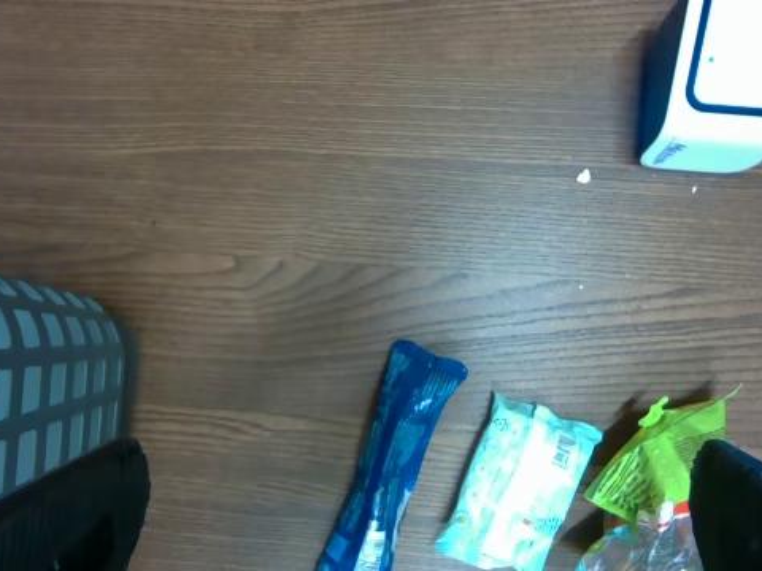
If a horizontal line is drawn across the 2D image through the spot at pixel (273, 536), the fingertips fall above it.
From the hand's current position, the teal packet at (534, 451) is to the right.
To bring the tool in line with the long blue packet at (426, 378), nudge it right.
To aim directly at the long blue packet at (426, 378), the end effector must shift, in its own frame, down.
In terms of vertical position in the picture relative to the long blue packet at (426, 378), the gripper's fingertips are further down.
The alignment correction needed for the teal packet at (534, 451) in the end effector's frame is 8.8 cm right and 19.9 cm down.
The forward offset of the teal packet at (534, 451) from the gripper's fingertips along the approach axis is 21.2 cm.
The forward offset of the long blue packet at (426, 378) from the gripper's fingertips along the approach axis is 23.8 cm.
